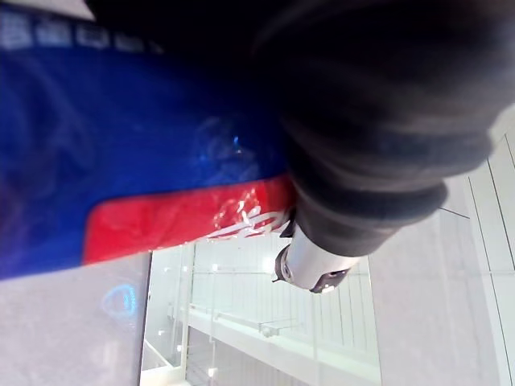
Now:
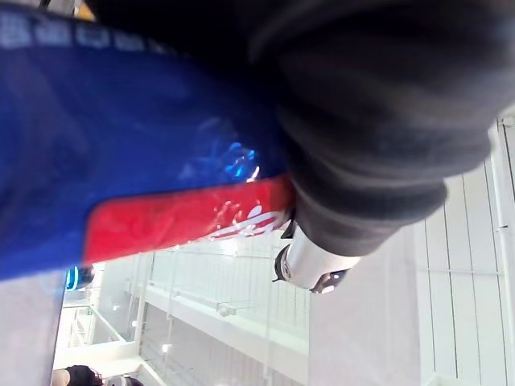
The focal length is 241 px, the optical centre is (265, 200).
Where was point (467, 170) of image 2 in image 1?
on the gripper
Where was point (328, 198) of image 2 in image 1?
on the gripper
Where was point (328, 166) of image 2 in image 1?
on the gripper
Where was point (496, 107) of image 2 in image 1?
on the gripper
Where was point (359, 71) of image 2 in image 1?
on the gripper
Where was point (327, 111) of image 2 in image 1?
on the gripper
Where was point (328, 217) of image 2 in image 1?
on the gripper
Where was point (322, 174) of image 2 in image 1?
on the gripper
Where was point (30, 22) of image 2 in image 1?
on the gripper
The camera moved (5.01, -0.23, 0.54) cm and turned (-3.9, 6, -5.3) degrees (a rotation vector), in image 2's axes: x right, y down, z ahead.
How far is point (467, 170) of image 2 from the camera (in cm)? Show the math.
In image 1: it moves with the camera, so can't triangulate
Estimated depth ≈ 6.3 cm
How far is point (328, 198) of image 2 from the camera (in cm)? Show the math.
In image 1: it moves with the camera, so can't triangulate
Estimated depth ≈ 6.9 cm
